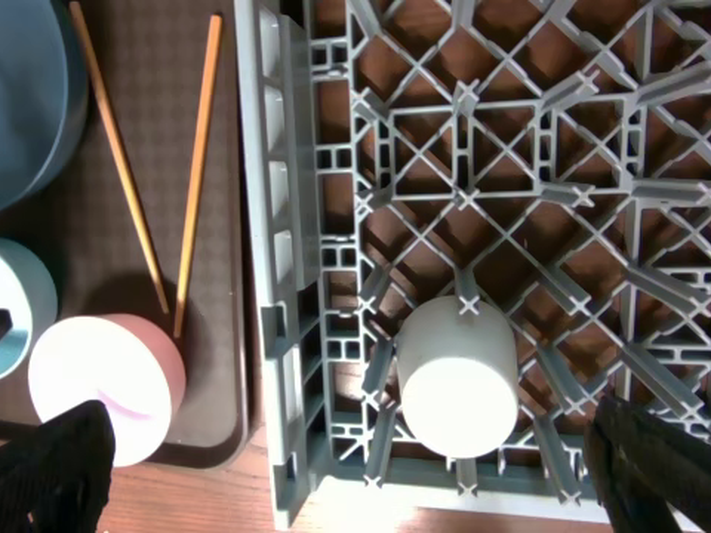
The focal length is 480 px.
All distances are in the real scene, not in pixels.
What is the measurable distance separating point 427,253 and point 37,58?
33.0cm

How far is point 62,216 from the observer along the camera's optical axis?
0.383 m

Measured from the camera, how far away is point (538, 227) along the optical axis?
1.048ft

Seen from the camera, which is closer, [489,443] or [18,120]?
[489,443]

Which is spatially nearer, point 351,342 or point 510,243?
point 510,243

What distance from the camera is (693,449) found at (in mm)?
72

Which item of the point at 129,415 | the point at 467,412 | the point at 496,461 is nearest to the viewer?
the point at 467,412

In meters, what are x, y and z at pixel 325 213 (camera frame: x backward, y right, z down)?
(-0.342, -0.022, -0.037)

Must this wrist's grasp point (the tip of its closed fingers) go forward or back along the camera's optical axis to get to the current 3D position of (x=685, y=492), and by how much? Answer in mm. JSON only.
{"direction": "back", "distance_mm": 24}

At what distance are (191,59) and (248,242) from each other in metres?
0.137

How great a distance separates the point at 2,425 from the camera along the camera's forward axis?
17.13 inches

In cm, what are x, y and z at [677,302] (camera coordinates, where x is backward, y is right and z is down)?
(-27.5, 18.2, 2.1)

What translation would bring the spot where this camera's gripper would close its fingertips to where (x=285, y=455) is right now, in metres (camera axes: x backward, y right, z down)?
(-0.185, -0.038, 0.076)

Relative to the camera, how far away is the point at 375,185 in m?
0.328

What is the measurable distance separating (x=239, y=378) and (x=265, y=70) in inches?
9.24

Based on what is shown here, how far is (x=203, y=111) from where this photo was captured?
0.342 metres

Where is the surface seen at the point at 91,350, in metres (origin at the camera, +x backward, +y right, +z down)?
(-0.360, -0.202, 0.064)

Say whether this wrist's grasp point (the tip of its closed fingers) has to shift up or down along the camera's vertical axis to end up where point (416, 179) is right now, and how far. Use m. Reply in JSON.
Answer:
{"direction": "up", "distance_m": 0.093}

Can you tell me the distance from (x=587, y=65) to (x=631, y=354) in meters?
0.181

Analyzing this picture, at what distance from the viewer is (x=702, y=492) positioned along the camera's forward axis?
2.67 inches

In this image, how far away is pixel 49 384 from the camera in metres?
0.361

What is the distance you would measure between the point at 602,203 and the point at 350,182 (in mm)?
163

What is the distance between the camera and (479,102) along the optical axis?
0.310m

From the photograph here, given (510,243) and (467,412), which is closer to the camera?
(467,412)

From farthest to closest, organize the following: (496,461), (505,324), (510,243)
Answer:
1. (496,461)
2. (510,243)
3. (505,324)

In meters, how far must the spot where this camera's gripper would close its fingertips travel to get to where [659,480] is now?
0.054

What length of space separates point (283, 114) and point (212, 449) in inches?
11.14
